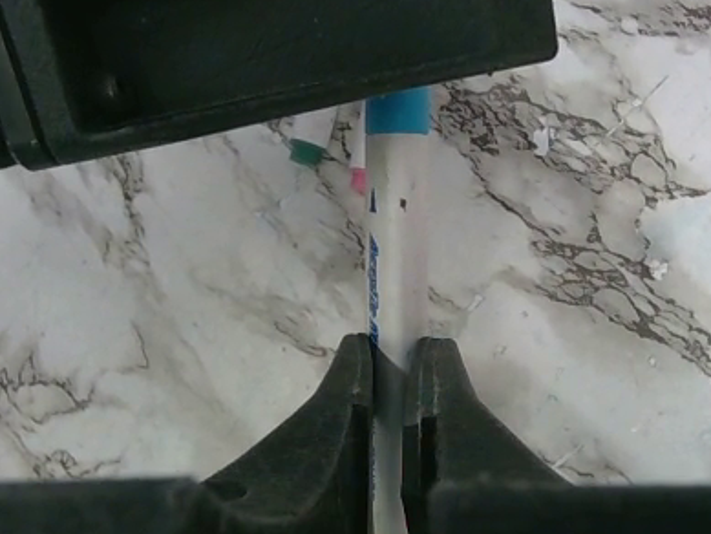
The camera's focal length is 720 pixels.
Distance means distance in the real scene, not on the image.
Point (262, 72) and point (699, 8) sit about 6.6 in from each other.
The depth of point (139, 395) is 10.5 in.
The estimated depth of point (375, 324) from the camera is 5.6 in.
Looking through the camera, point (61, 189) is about 11.0 in away.
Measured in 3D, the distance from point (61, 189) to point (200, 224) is 2.3 in.
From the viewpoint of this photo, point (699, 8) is 8.6 in away.
